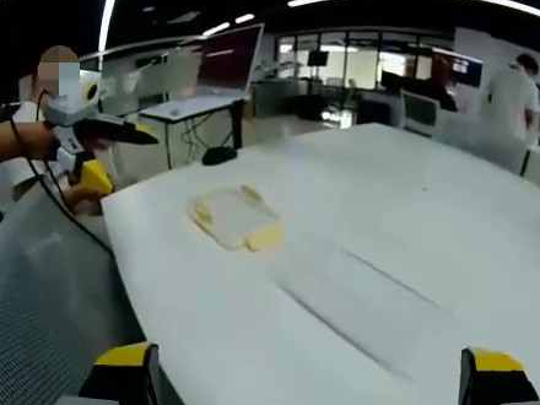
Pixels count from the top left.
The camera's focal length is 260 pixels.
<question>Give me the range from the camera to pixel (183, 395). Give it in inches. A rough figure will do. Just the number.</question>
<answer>7</answer>
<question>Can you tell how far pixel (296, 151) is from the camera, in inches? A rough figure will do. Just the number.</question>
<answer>29</answer>
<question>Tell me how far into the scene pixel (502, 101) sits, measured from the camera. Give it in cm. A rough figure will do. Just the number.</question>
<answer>150</answer>
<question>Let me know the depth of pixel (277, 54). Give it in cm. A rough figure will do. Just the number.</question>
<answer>520</answer>
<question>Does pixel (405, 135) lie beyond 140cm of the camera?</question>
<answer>no</answer>
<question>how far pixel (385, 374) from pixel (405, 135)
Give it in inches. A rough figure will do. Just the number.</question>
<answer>40</answer>
